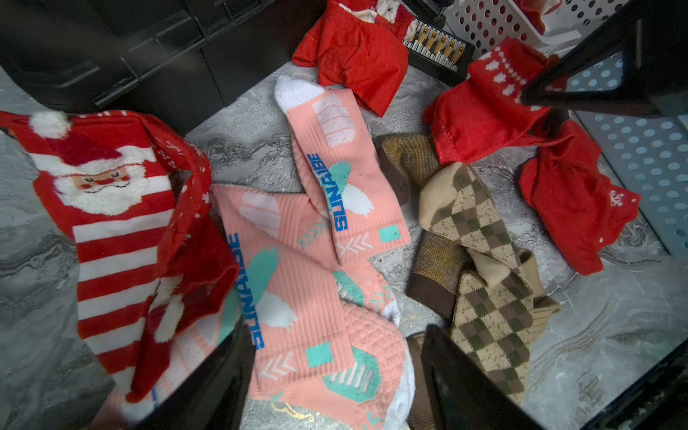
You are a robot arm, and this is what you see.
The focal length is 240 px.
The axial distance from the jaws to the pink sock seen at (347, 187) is 16 cm.
